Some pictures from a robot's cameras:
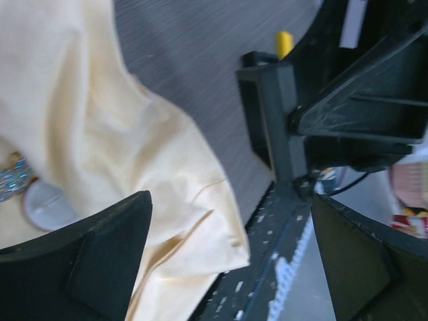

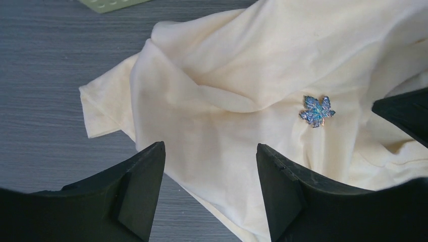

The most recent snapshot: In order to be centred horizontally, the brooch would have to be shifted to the left.
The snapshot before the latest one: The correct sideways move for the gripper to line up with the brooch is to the left.
